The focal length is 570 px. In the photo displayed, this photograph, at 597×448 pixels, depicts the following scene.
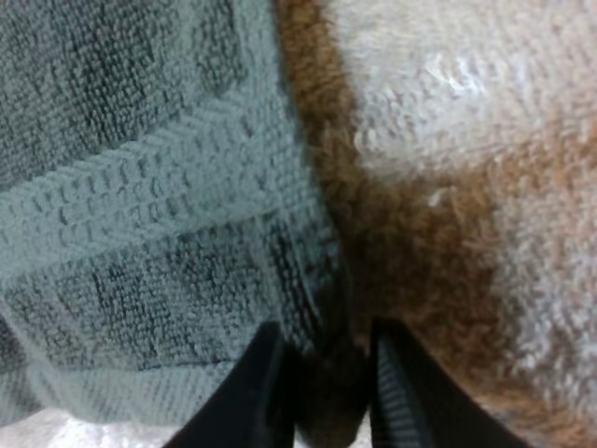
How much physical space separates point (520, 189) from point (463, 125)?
0.057ft

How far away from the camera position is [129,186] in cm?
14.4

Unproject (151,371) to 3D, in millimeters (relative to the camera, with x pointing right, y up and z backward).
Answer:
(-44, -40, -165)

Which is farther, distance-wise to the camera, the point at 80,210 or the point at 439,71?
the point at 80,210

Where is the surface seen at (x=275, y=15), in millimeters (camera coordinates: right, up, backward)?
(-6, 47, -123)

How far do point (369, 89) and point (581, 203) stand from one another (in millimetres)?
49

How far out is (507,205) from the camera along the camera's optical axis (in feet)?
0.385

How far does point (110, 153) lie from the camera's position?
0.145 m

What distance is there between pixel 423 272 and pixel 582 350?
3.6 cm

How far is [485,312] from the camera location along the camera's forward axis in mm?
126

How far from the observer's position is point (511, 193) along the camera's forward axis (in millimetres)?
116

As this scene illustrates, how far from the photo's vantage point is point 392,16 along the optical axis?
0.384 ft

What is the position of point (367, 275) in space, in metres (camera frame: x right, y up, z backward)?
(0.015, -0.010, -0.136)

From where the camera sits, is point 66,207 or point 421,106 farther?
point 66,207

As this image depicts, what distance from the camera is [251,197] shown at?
0.414 feet

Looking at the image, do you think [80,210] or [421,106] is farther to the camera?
[80,210]

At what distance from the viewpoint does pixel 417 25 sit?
0.379 ft

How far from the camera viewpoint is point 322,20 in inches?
4.84

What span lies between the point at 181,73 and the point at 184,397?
8.8 centimetres

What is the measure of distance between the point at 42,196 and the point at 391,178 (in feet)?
0.317

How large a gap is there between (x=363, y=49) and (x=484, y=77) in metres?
0.026
